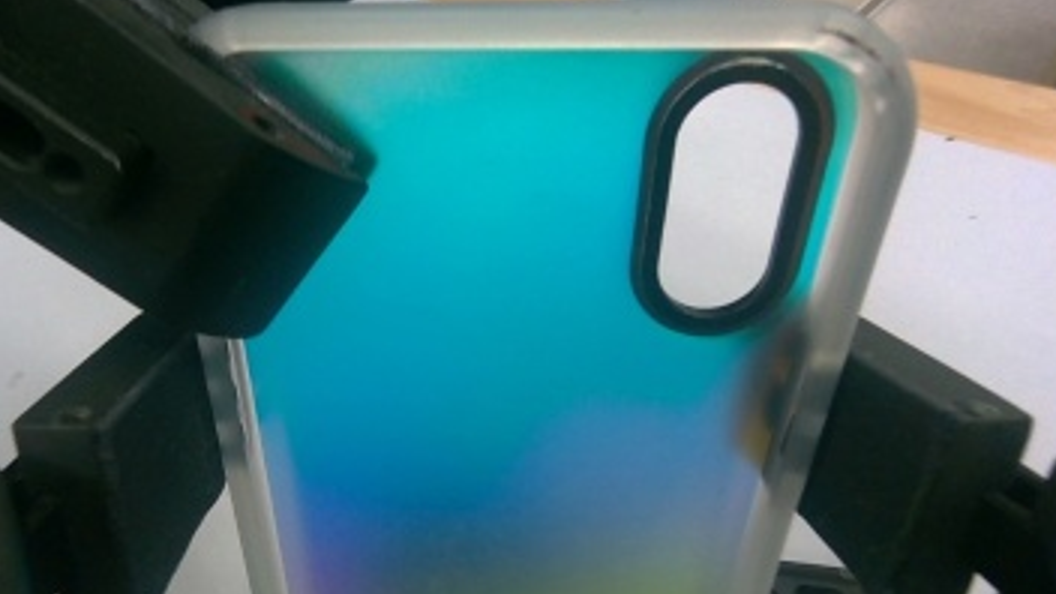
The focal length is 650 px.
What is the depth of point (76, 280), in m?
0.33
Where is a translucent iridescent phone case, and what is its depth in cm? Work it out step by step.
Pixel: (532, 427)
Endpoints: (234, 357), (843, 348)
Span in the image = √((843 − 234)² + (357 − 348)²) = 609 px
Actual span ≈ 7.3 cm
Depth = focal length × actual span ÷ span in the image = 650 × 7.3 ÷ 609 = 7.8 cm
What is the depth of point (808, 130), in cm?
6.7
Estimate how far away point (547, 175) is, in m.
0.07
